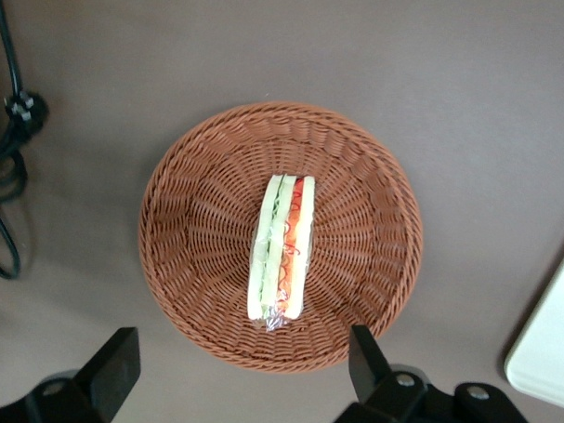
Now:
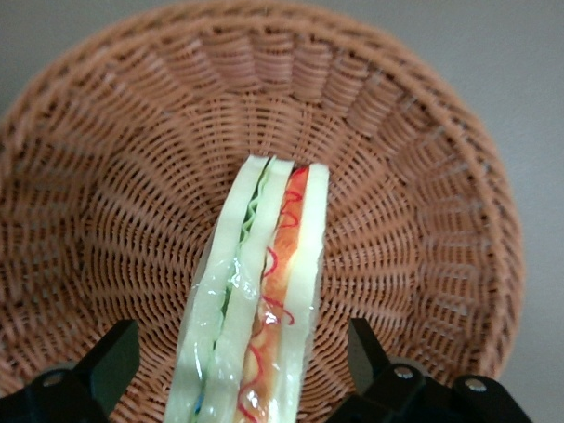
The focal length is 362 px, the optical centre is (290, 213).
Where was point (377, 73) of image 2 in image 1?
[332, 130]
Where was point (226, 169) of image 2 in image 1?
[261, 183]
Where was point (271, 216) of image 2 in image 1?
[286, 205]
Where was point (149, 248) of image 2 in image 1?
[223, 229]
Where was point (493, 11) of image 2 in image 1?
[402, 77]
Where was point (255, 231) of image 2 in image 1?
[279, 214]
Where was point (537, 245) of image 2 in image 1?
[446, 208]
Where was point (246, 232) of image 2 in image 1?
[275, 215]
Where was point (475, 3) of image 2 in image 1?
[391, 74]
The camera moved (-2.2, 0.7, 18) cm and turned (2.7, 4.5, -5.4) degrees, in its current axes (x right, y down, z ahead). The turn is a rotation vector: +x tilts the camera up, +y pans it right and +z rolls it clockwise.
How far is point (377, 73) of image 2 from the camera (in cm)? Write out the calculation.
Same point in image 1: (332, 130)
Lens distortion: small
With the camera's turn undone = (332, 130) rotated by (-2.7, -4.5, 5.4) degrees = (310, 151)
Shift in y = 151 - 73 = 78 px
Pixels from centre = 151 - 213 = -62 px
Depth = (focal length × move down - pixels from centre × move ahead) / shift = (362 × 0.7 - (-62) × 18) / 78 = (253.4 - (-1116)) / 78 = 1369.4 / 78 = 17.6 cm
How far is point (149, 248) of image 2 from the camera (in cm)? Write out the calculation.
Same point in image 1: (223, 229)
Lens distortion: small
With the camera's turn undone = (223, 229) rotated by (-2.7, -4.5, 5.4) degrees = (191, 239)
Shift in x = 191 - 149 = 42 px
Pixels from centre = 191 - 290 = -99 px
Depth = (focal length × move right - pixels from centre × move ahead) / shift = (362 × (-2.2) - (-99) × 18) / 42 = (-796.4 - (-1782)) / 42 = 985.6 / 42 = 23.5 cm
